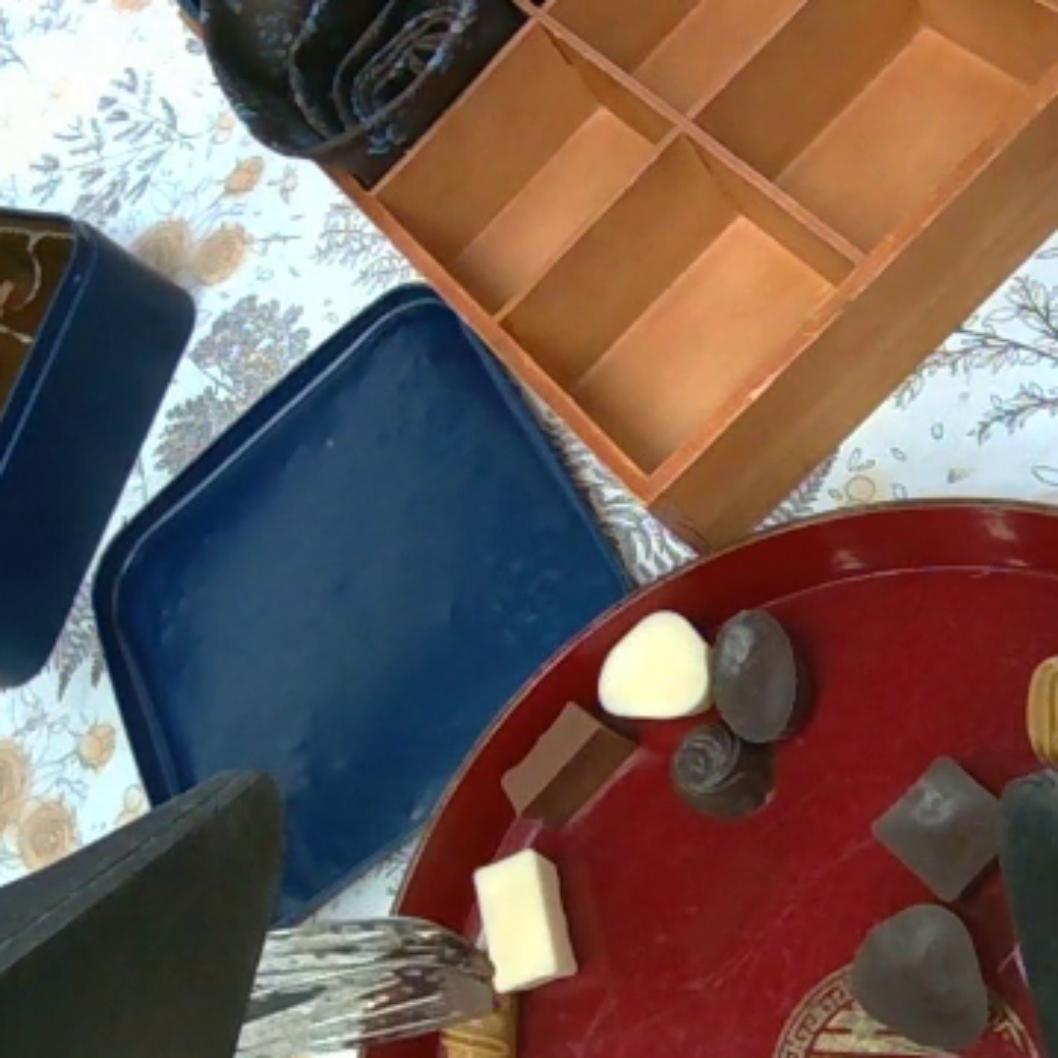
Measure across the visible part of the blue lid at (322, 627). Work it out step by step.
Real size ≈ 19.2 cm
Edge pixels: (149, 793), (536, 425)
Apparent size = √((536 - 149)² + (793 - 425)²) = 534 px
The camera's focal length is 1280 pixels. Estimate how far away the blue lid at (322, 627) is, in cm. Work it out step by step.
Distance = focal length × real size / apparent size = 1280 × 19.2 / 534 = 46.0 cm
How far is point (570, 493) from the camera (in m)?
0.41
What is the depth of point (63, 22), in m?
0.66
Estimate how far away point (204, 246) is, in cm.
54.6
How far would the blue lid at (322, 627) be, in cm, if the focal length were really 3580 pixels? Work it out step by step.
Distance = focal length × real size / apparent size = 3580 × 19.2 / 534 = 128.7 cm
